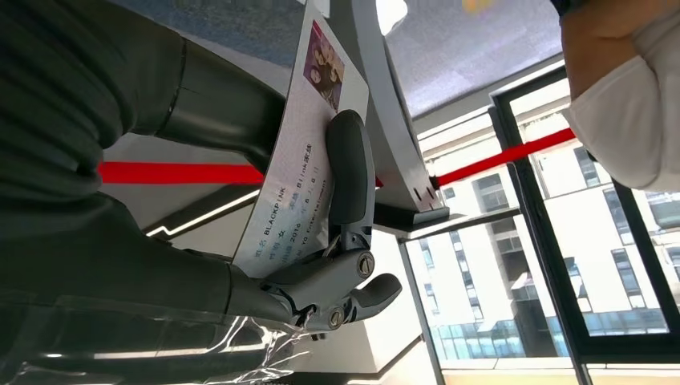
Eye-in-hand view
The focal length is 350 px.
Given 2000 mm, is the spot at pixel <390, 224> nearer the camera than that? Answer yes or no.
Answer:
yes
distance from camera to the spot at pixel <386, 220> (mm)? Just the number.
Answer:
1040
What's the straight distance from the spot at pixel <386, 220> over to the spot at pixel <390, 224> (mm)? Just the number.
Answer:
31
